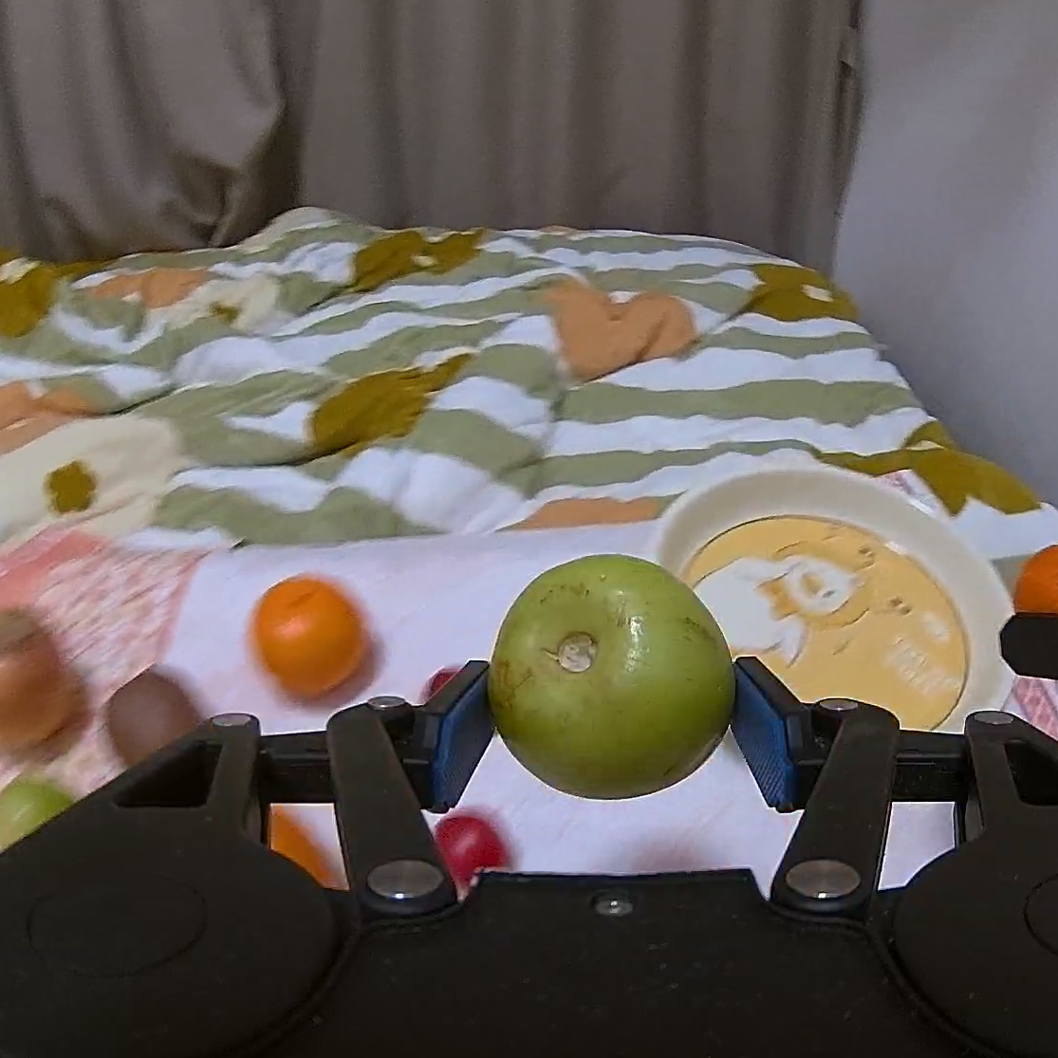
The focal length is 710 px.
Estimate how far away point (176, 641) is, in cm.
32.3
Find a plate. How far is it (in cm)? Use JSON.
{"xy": [830, 575], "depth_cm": 38.8}
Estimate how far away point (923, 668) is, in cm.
34.3
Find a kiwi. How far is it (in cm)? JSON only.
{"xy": [150, 713], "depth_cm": 25.0}
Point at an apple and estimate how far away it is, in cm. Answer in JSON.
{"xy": [608, 665], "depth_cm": 12.7}
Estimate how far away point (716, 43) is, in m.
1.172
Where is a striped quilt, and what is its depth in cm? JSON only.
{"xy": [329, 378], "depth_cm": 81.6}
